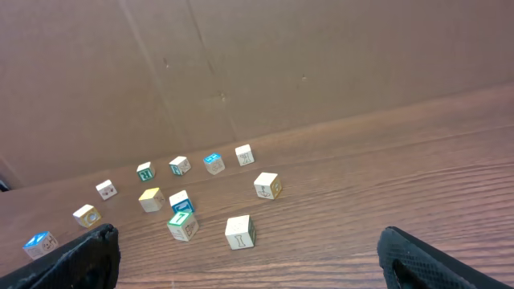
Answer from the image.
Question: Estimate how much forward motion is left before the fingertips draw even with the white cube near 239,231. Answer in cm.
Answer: 17.9

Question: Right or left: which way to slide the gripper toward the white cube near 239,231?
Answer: left

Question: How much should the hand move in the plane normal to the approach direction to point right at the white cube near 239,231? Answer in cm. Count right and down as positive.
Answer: [-2.0, 16.4]

